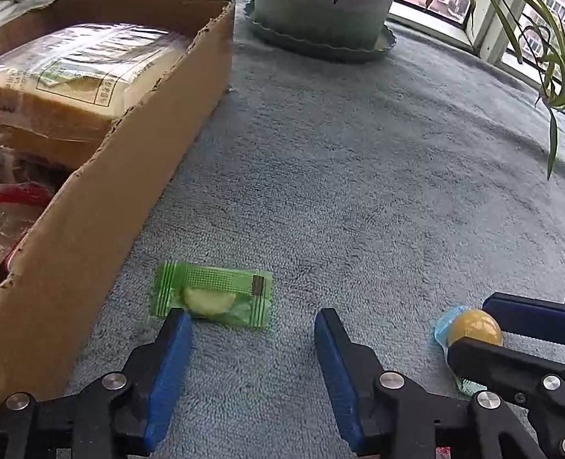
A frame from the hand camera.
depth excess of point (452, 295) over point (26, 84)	2.3 inches
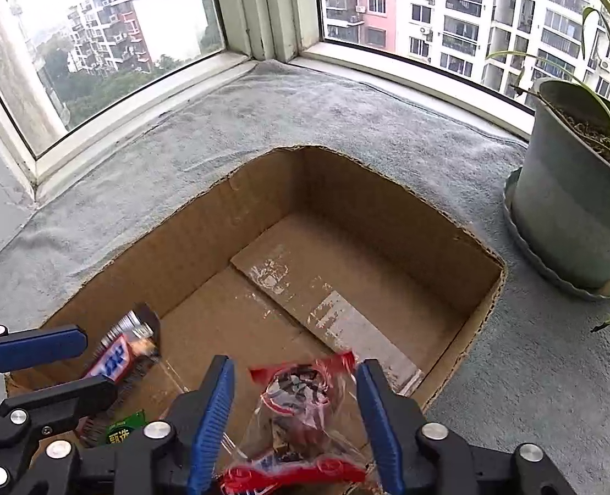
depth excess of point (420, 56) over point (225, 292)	6.7 inches
